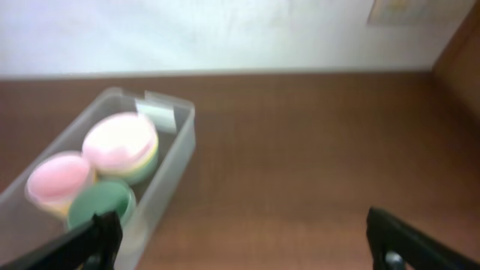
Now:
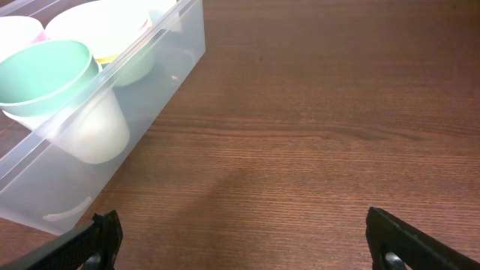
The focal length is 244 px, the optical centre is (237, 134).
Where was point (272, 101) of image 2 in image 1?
[246, 190]
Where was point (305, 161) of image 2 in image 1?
[268, 241]
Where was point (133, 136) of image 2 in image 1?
[149, 228]
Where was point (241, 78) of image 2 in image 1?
[223, 169]
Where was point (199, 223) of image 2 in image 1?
out of view
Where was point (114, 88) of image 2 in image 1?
[141, 210]
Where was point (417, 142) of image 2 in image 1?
[341, 222]
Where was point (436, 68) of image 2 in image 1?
[361, 156]
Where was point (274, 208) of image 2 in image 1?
out of view
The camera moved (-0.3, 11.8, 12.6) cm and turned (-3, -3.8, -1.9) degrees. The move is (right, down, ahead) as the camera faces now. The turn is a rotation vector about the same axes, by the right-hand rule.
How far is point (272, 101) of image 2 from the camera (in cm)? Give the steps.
Match in image 1: (246, 190)
Lens distortion: small
With the camera's turn undone = (246, 190) rotated by (3, 3.8, 1.9) degrees = (260, 177)
Parallax in y = 177 − 101 = 76 px
Pixels from centre = 177 − 134 = 43 px
Depth = (focal length × move down − pixels from centre × move ahead) / parallax = (244 × 11.8 − 43 × 12.6) / 76 = (2879.2 − 541.8) / 76 = 2337.4 / 76 = 30.8 cm
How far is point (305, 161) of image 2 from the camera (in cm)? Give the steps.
Match in image 1: (268, 241)
Lens distortion: small
With the camera's turn undone = (268, 241) rotated by (3, 3.8, 1.9) degrees = (280, 228)
Parallax in y = 228 − 161 = 67 px
Pixels from centre = 228 − 134 = 94 px
Depth = (focal length × move down − pixels from centre × move ahead) / parallax = (244 × 11.8 − 94 × 12.6) / 67 = (2879.2 − 1184.4) / 67 = 1694.8 / 67 = 25.3 cm
